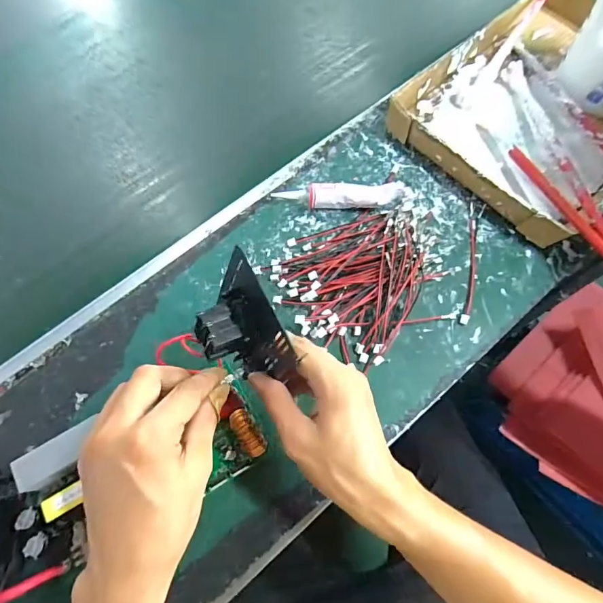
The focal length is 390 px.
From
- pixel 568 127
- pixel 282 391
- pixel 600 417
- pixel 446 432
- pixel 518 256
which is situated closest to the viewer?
pixel 282 391

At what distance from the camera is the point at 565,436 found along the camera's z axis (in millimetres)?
788

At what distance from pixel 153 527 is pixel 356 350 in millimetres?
215

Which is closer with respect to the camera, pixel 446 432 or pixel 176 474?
pixel 176 474

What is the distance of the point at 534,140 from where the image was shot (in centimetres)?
45.9

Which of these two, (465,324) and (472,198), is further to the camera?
(472,198)

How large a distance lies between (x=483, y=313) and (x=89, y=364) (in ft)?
1.249

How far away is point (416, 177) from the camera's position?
1.441ft

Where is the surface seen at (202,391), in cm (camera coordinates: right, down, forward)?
(-6.7, 6.1, 26.5)

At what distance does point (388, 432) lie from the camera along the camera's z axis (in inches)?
13.52

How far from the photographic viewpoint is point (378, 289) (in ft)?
1.218

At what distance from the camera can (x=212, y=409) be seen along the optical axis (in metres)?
0.277

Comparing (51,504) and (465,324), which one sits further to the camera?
(465,324)

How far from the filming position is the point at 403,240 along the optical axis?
0.385 m

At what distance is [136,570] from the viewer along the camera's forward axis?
0.214 meters

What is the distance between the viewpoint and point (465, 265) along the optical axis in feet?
1.304

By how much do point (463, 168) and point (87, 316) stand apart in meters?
0.415

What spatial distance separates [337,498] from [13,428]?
299 millimetres

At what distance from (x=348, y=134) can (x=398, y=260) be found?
184mm

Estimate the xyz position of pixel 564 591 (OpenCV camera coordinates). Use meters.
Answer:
(0.173, 0.190, 0.258)

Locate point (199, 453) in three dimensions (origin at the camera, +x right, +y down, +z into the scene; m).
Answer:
(-0.066, 0.099, 0.255)

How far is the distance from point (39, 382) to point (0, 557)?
14.0 cm

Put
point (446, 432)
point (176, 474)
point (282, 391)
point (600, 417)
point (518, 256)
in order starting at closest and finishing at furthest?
point (176, 474), point (282, 391), point (518, 256), point (446, 432), point (600, 417)
